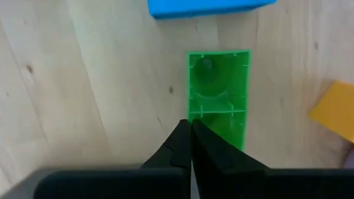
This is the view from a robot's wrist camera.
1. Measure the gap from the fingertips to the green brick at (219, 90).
Roughly 2.9 centimetres
